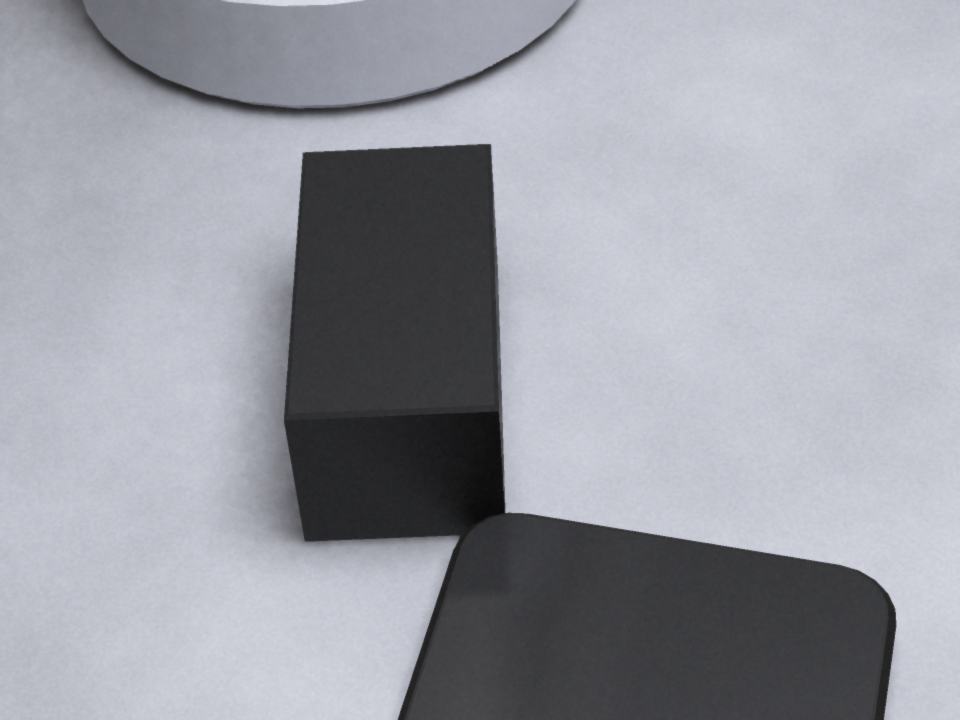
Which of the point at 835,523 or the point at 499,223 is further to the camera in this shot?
the point at 499,223

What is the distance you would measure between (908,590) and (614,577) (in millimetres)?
52

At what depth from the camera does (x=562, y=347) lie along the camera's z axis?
0.397 meters

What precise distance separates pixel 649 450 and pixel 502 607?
5.1 centimetres

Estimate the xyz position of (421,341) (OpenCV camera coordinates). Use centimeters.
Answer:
(-1.0, -0.3, 35.1)

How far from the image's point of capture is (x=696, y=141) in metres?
0.438

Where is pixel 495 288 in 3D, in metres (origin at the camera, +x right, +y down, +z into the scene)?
(0.003, -0.013, 0.361)

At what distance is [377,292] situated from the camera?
36.0 centimetres

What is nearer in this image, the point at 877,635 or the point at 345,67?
the point at 877,635

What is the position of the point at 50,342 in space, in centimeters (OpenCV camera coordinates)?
(-8.6, -0.4, 40.4)

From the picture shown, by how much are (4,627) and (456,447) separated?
86 millimetres

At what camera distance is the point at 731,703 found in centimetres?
32.7

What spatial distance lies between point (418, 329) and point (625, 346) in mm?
58

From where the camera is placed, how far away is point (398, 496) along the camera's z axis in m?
0.356

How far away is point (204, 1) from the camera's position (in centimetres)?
43.2

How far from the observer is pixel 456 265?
1.195 ft

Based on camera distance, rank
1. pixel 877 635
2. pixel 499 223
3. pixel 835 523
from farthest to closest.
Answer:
pixel 499 223 → pixel 835 523 → pixel 877 635

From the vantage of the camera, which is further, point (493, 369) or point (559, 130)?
point (559, 130)

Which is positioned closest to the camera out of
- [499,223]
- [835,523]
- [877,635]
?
[877,635]

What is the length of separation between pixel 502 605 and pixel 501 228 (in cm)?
10.5

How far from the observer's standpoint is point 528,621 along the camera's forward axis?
1.117 feet

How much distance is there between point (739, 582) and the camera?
344 mm
